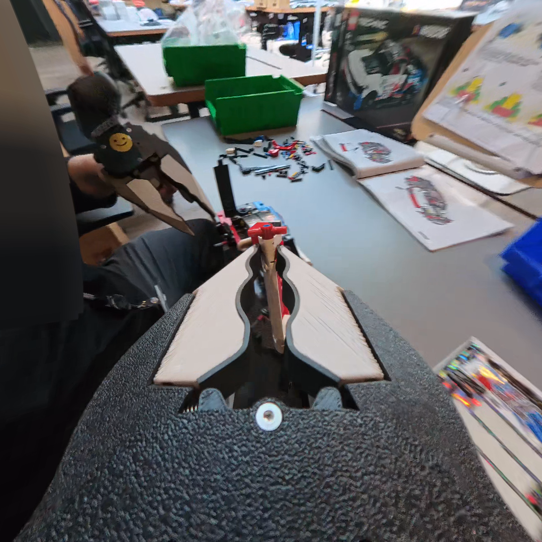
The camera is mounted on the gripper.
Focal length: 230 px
The spot at (x=167, y=90) lies at roughly 30.9 in from the camera.
The distance from the camera to the spot at (x=353, y=339) is 3.0 in.
Measured point to point, the spot at (x=350, y=17) and the spot at (x=167, y=90) are 25.1 in apart.
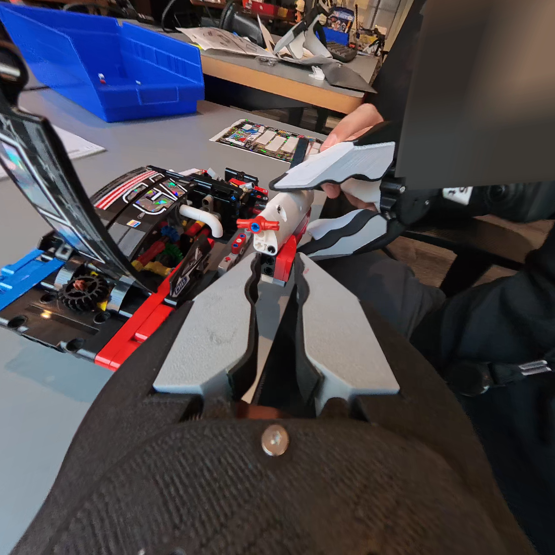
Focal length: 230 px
The spot at (x=276, y=392) lies at roughly 6.2 in from the camera.
The distance from the camera to the spot at (x=217, y=224) is 6.7 in.
Measured point to point, the spot at (x=217, y=224) and the spot at (x=335, y=5) are 118.0 in apart.
